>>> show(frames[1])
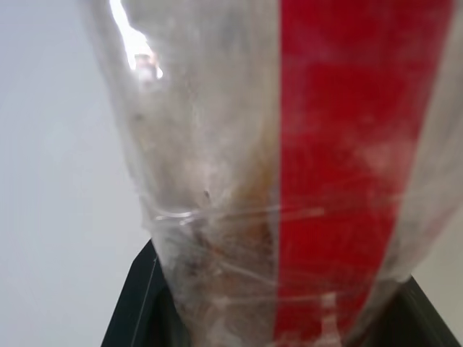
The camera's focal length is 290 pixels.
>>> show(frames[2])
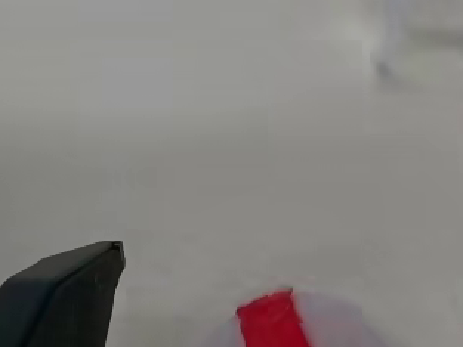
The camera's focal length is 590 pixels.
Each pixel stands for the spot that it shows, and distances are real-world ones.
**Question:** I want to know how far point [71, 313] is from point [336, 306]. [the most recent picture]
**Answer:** Around 4.5 cm

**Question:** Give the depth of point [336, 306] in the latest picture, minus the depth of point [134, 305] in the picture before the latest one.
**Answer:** 3.8 cm

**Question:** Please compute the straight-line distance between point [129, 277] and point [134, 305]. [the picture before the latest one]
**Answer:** Around 1.3 cm

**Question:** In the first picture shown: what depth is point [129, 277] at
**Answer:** Around 7.3 cm

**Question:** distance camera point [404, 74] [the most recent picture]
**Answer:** Around 17.1 cm

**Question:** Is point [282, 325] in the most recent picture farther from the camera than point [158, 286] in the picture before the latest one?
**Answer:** Yes

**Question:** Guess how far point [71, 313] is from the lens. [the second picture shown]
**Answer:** Around 7.7 cm

